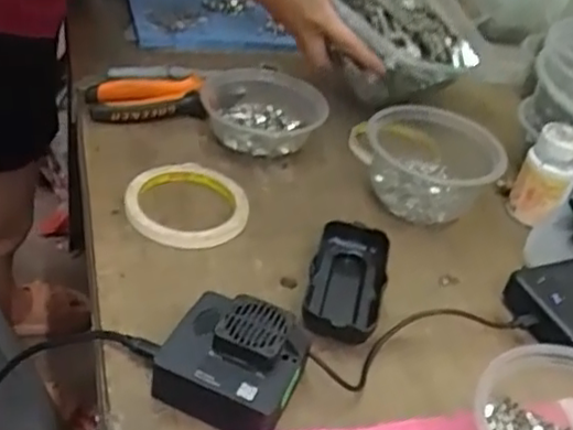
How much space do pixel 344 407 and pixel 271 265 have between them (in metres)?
0.13

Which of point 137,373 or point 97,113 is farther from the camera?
point 97,113

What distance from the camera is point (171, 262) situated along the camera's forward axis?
1.727ft

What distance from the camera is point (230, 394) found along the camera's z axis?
407mm

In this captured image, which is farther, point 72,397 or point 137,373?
point 72,397

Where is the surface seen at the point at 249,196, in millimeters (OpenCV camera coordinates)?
(-31, -15, 594)

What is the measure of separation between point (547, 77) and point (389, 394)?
327mm

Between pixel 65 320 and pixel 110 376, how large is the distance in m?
0.93

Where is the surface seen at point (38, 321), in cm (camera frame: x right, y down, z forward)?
(-45.5, 19.5, 130.1)

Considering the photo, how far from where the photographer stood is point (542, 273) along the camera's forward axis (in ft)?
1.77

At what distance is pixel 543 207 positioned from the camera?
2.036ft

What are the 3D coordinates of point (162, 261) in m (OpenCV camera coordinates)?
(-0.091, 0.035, 0.527)

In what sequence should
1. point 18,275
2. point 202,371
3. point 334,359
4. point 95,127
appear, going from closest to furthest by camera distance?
point 202,371 → point 334,359 → point 95,127 → point 18,275

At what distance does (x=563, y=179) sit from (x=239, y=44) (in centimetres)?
38.3

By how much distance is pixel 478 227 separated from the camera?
2.008ft

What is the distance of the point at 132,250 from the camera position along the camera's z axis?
20.72 inches

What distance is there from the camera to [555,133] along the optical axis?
1.977 feet

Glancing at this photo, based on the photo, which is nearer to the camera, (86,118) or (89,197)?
(89,197)

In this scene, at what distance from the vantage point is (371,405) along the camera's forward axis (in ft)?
1.51

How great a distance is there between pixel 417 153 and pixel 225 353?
30.9cm

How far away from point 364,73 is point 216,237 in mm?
242

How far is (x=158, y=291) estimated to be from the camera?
50.8 cm

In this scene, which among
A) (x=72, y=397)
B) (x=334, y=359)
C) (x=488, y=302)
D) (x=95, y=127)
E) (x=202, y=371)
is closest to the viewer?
(x=202, y=371)
